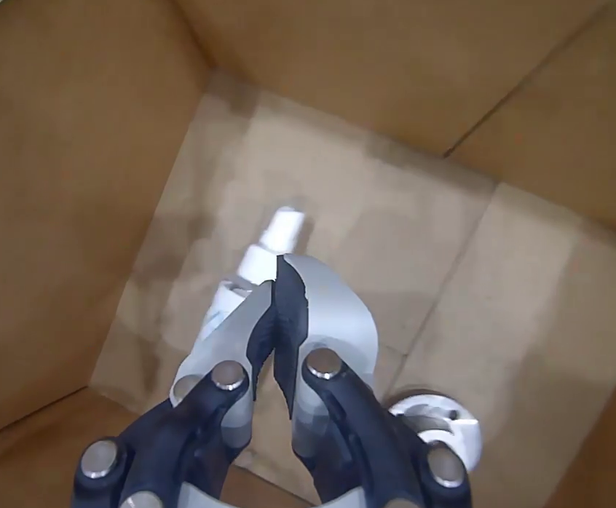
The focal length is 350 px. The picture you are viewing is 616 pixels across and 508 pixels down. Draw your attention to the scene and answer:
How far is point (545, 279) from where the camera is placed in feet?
0.674

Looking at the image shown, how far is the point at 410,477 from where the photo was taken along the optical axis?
0.063 meters

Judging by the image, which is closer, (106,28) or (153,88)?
(106,28)

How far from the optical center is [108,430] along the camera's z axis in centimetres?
18.7

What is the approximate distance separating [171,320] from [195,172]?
0.308 ft

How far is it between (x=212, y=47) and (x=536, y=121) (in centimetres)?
14.9

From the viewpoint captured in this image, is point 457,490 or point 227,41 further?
point 227,41

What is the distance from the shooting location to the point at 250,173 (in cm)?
21.3

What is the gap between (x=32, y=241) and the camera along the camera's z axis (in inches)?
5.03

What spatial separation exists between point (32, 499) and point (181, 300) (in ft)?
0.398

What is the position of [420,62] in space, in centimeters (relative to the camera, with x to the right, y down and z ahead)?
(3.9, -6.7, 12.9)

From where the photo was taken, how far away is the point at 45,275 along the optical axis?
0.462 feet

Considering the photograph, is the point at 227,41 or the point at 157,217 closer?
the point at 227,41

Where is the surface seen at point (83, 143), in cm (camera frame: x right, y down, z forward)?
(-9.1, -4.5, 13.5)

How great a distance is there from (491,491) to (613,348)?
109mm

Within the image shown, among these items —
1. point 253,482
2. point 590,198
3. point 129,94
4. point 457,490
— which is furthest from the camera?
point 253,482

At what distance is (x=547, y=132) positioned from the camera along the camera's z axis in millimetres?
138

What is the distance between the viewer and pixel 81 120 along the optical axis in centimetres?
13.0

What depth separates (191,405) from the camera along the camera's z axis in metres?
0.074

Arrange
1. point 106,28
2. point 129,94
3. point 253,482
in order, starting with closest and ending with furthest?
1. point 106,28
2. point 129,94
3. point 253,482

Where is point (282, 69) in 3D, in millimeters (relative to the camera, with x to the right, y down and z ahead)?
(-14, -89, 172)

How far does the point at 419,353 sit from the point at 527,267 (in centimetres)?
8.0

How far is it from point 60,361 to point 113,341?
40mm
